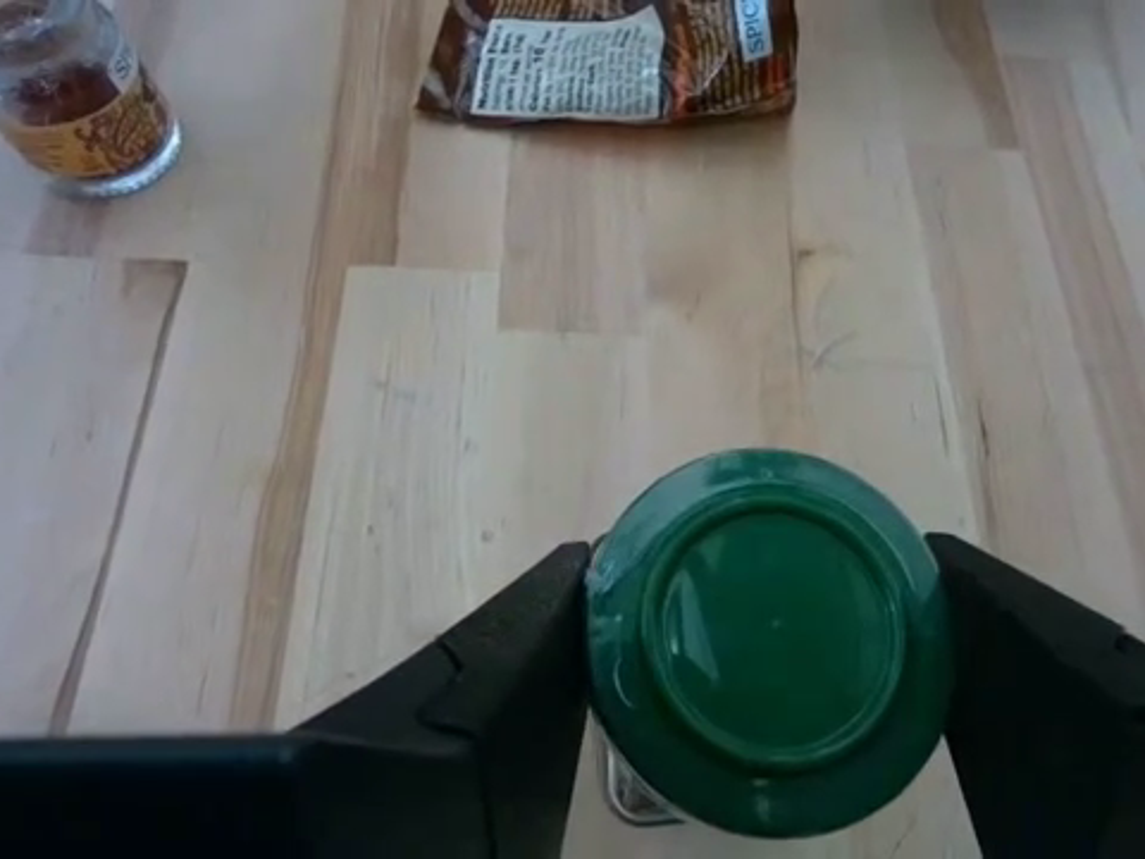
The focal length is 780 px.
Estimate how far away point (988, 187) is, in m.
0.26
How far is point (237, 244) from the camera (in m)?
0.22
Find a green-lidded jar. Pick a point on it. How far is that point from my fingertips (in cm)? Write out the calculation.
Where the fingertips would meet: pixel (751, 572), depth ≈ 11.0 cm
Green-lidded jar: pixel (771, 659), depth ≈ 8.6 cm
Ahead = object depth - fingertip depth = 8.6 - 11.0 = -2.4 cm
Right of the fingertips ≈ 0.0 cm
Down from the fingertips ≈ 0.6 cm
Total distance = √(ahead² + right² + down²) = √((-2.4)² + 0.0² + 0.6²) = 2.5 cm
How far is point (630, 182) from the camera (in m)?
0.24
